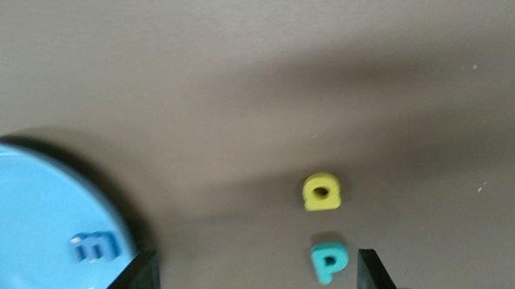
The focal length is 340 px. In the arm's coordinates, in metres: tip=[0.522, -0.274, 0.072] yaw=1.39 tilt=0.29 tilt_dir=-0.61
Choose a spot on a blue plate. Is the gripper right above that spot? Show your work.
Blue plate: at (66, 243)
Where the gripper would land: (279, 179)
Offset right in the picture: about -0.174 m
Offset up in the picture: about -0.063 m
Picture right, in the arm's axes = (cos(yaw), sin(yaw)) = (cos(1.39), sin(1.39)) = (0.180, 0.984)
Picture up, in the arm's axes = (-sin(yaw), cos(yaw)) = (-0.984, 0.180)
Move = offset right * picture right + offset up * picture up = -0.174 * (0.180, 0.984) + (-0.063) * (-0.984, 0.180) = (0.031, -0.183) m
Goal = tip + move = (0.522, -0.274) + (0.031, -0.183) = (0.553, -0.457) m
Length of the move = sqrt(0.031^2 + (-0.183)^2) = 0.186 m
Lined up (within 0.02 m)? 0.186 >= 0.02, so no
